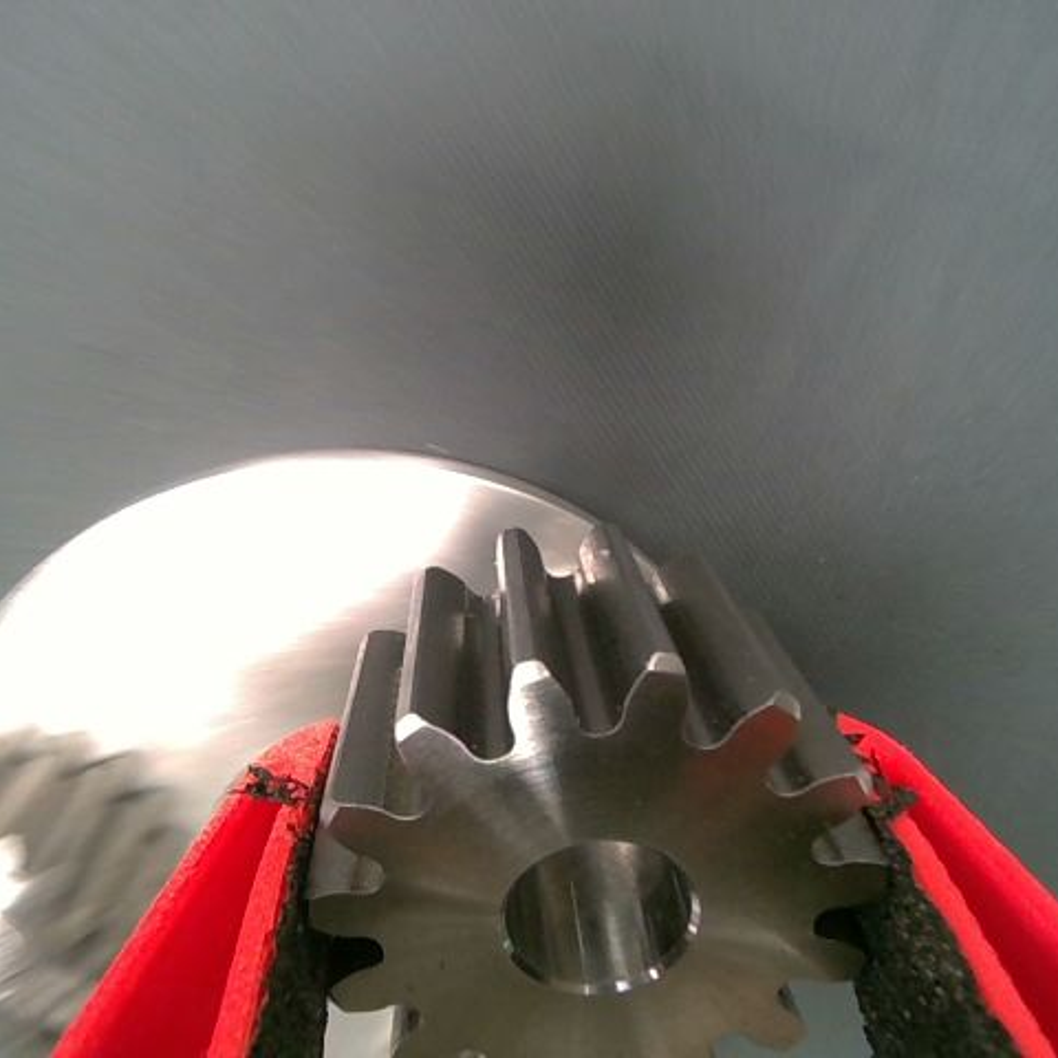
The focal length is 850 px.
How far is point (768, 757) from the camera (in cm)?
6.8
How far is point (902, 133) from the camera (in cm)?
11.8
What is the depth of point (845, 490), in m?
0.134
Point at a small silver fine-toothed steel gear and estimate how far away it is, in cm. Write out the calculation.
Position in the image: (591, 836)
Endpoints: (327, 792), (871, 792)
Apparent size = 871 − 327 = 544 px
True size ≈ 4.5 cm
Depth = focal length × true size / apparent size = 850 × 4.5 / 544 = 7.0 cm
